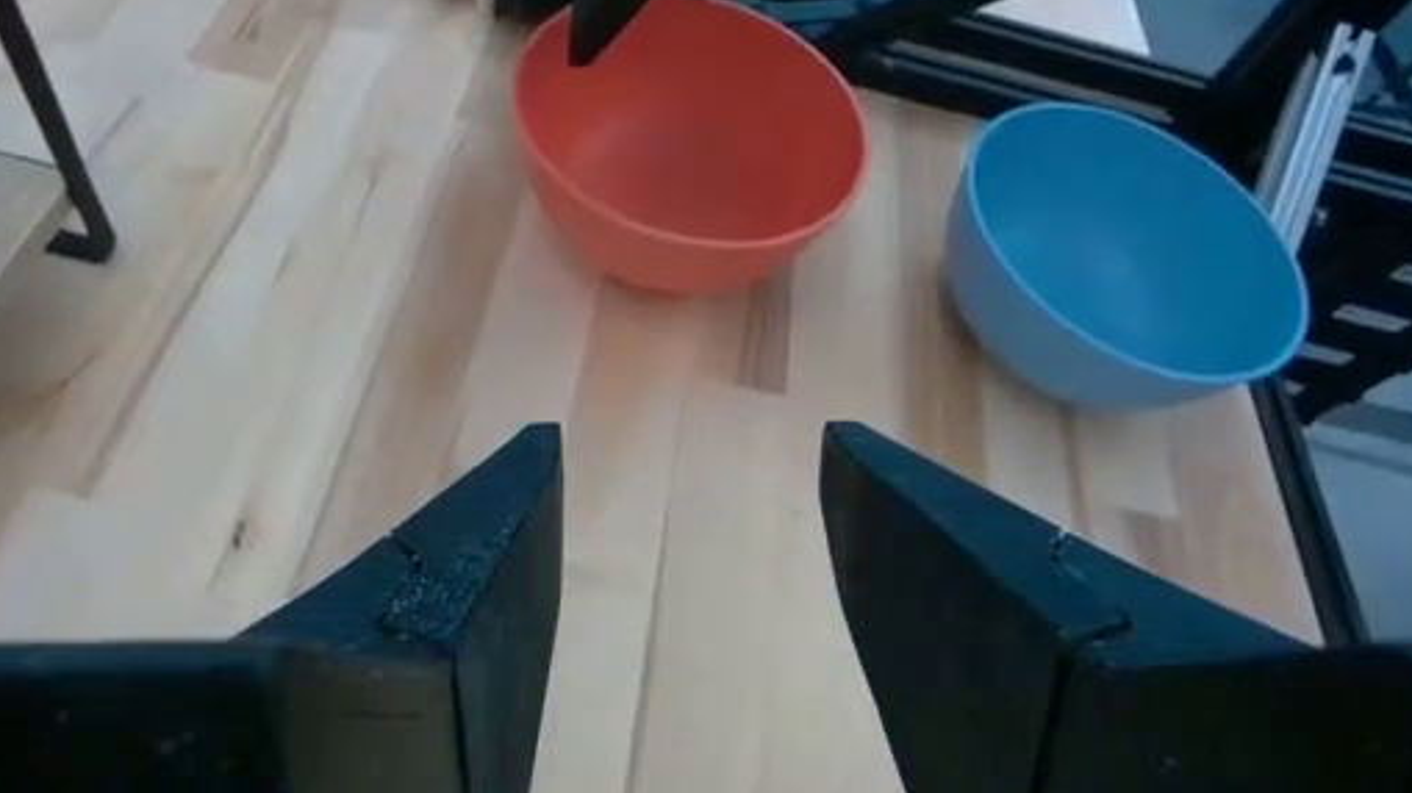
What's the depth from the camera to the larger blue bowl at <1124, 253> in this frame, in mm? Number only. 433
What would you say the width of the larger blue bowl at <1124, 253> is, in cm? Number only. 14.7
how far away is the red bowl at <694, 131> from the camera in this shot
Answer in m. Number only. 0.435
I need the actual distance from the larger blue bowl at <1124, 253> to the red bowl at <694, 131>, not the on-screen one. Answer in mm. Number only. 217
